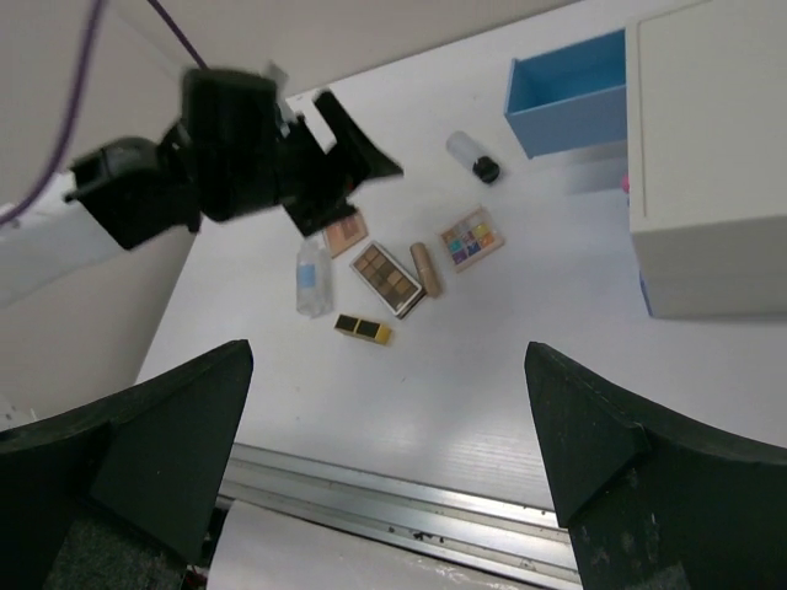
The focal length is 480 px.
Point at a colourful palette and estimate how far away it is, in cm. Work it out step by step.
Location: (474, 236)
Edge pixels: (448, 252), (493, 225)
Size in the image = sqrt((493 - 448)^2 + (252 - 225)^2) = 52 px
Actual size: about 6.6 cm
Distance from the camera = focal length * actual size / size in the image = 480 * 6.6 / 52 = 60.9 cm
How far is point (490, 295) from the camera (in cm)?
56.8
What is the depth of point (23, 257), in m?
0.344
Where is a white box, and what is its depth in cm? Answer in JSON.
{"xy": [706, 62], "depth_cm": 37.5}
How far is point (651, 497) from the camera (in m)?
0.074
